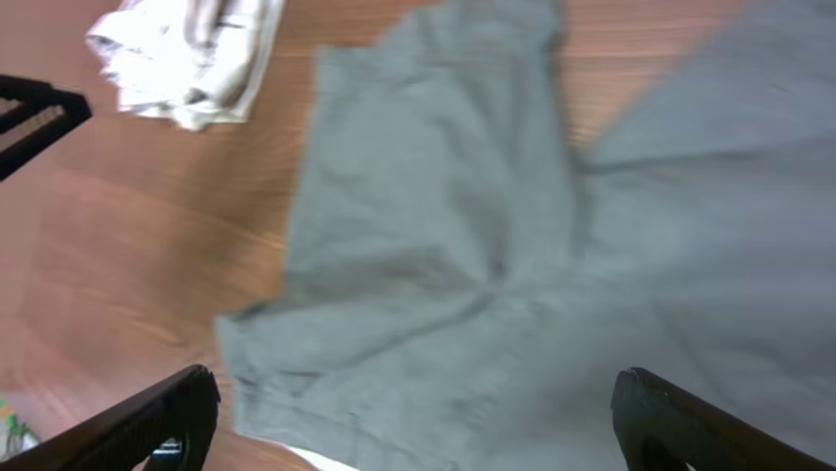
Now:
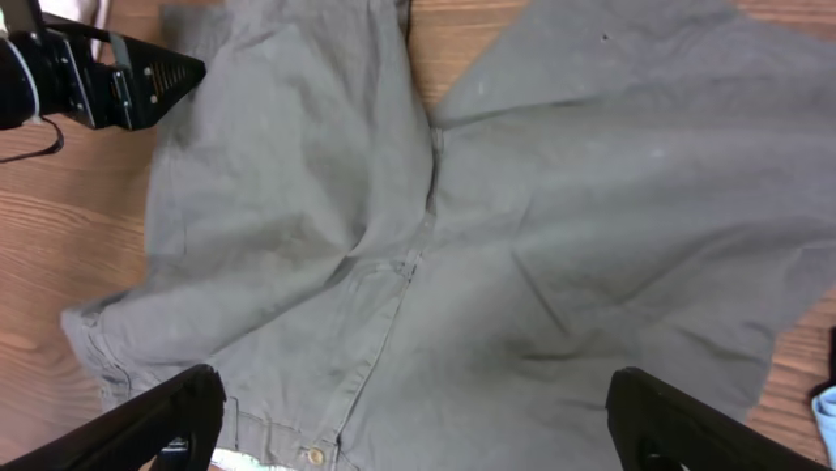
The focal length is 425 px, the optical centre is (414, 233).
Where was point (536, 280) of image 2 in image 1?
[687, 335]
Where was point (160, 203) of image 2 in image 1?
[301, 224]
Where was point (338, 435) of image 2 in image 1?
[455, 465]
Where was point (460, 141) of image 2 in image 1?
[609, 188]
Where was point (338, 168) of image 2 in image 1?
[478, 205]
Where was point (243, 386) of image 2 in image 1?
[365, 405]
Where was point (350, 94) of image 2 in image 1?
[495, 136]
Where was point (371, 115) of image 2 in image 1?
[515, 157]
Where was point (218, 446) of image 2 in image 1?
[337, 461]
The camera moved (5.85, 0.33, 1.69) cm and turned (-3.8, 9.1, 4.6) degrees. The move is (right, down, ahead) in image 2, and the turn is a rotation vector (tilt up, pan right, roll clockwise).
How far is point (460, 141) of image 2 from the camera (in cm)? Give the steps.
In image 1: (609, 188)
Lens distortion: small
Corrected for the turn = (609, 188) rotated by (3.8, -9.1, -4.6) degrees = (529, 150)
Shift in x = 529 - 460 = 69 px
Pixels from centre = 529 - 414 = 115 px
Depth = (focal length * move right - pixels from centre * move ahead) / shift = (425 * 5.85 - 115 * 1.69) / 69 = (2486.25 - 194.35) / 69 = 2291.9 / 69 = 33.2 cm
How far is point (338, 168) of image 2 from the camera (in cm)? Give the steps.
In image 1: (478, 205)
Lens distortion: small
Corrected for the turn = (478, 205) rotated by (3.8, -9.1, -4.6) degrees = (407, 175)
Shift in x = 407 - 338 = 69 px
Pixels from centre = 407 - 414 = -7 px
Depth = (focal length * move right - pixels from centre * move ahead) / shift = (425 * 5.85 - (-7) * 1.69) / 69 = (2486.25 - (-11.83)) / 69 = 2498.08 / 69 = 36.2 cm
